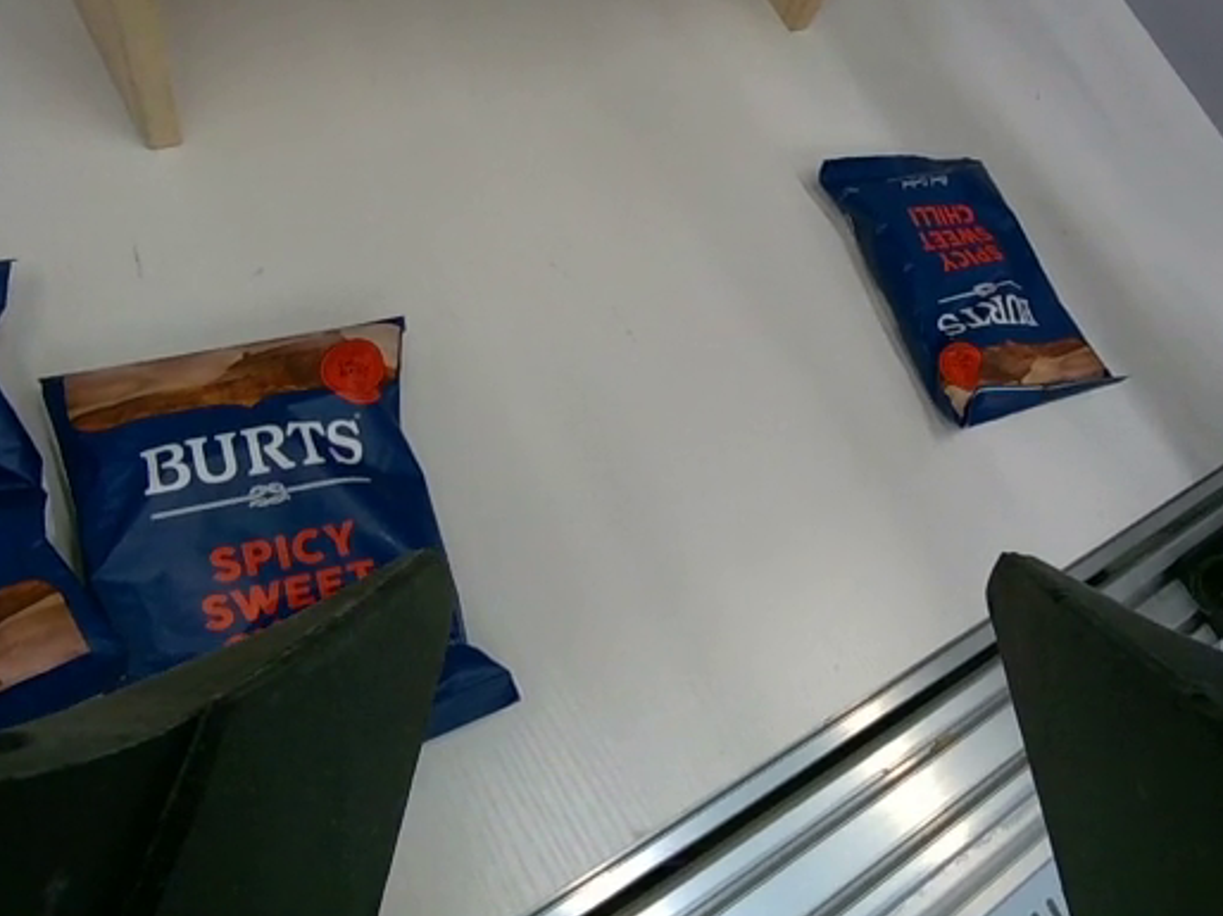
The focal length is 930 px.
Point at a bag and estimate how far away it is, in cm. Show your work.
Pixel: (998, 346)
Edge pixels: (879, 158), (1033, 403)
Size in pixels = √((1033 - 879)² + (403 - 158)²) = 289 px
True size ≈ 17.6 cm
Distance from the camera = focal length × true size / size in pixels = 930 × 17.6 / 289 = 56.6 cm
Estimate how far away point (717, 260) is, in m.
0.51
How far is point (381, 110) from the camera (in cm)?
47.1
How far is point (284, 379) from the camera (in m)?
0.36
